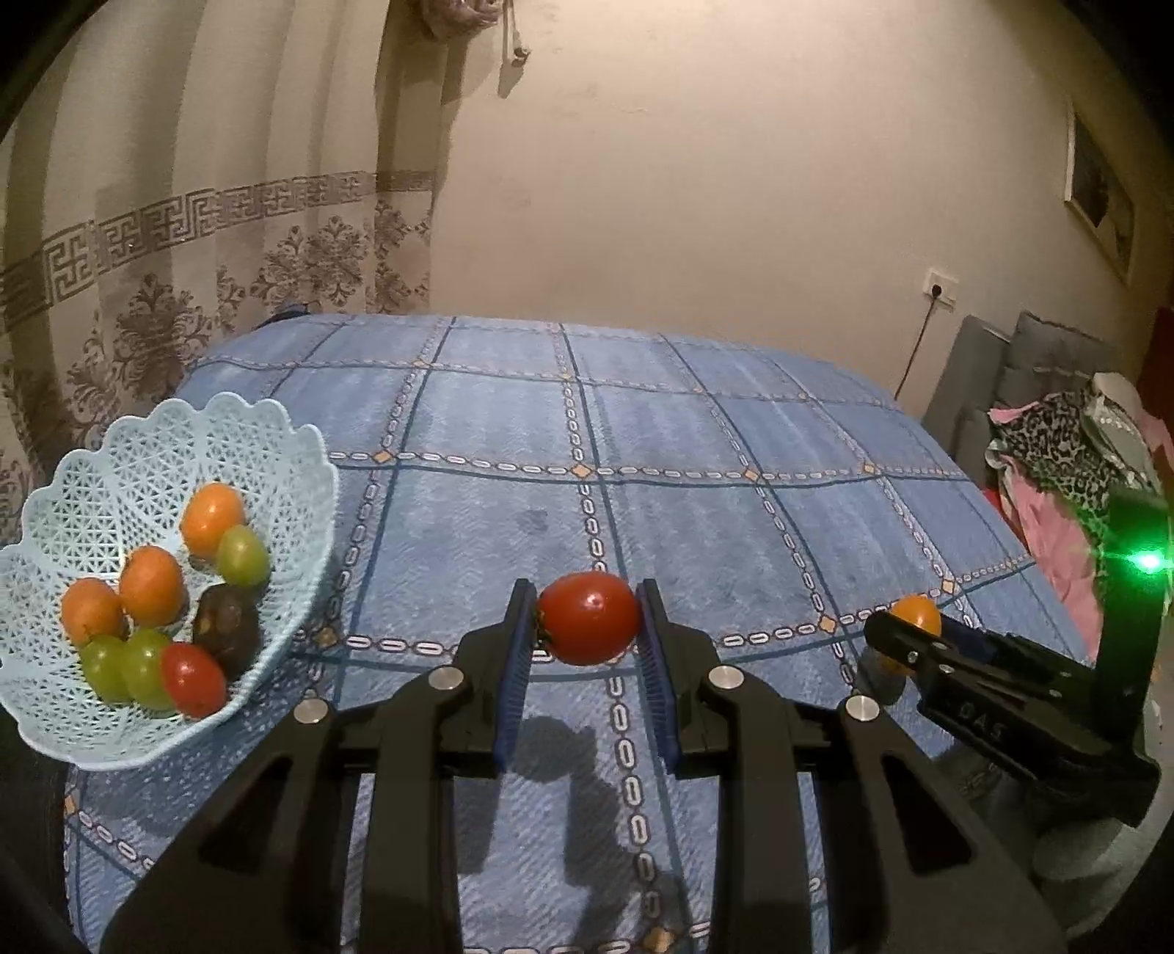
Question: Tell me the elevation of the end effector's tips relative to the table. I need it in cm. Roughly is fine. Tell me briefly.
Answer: The tips are 7 centimetres up.

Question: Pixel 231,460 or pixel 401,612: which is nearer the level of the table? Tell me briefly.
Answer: Pixel 401,612 is lower.

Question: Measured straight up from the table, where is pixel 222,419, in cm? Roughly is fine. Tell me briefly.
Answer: Its height is 4 centimetres.

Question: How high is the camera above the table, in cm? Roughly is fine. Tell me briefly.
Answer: The camera is at 17 centimetres.

